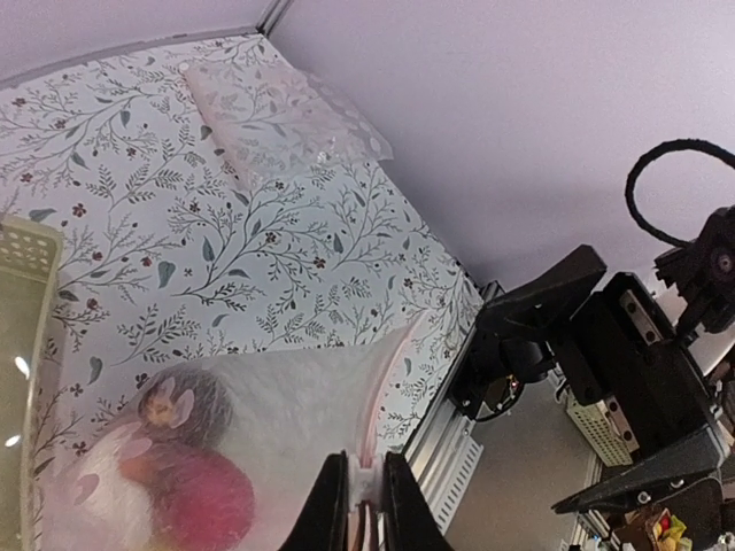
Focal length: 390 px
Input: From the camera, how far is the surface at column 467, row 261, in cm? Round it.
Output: I'd estimate 79 centimetres.
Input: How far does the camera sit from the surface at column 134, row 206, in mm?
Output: That's 396 millimetres.
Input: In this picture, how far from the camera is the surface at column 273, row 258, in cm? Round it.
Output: Around 49 centimetres.
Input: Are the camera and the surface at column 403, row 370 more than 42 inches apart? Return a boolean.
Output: False
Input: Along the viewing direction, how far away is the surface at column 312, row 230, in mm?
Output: Its depth is about 548 millimetres.
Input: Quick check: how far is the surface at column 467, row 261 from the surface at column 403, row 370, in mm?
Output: Somewhere around 335 millimetres.
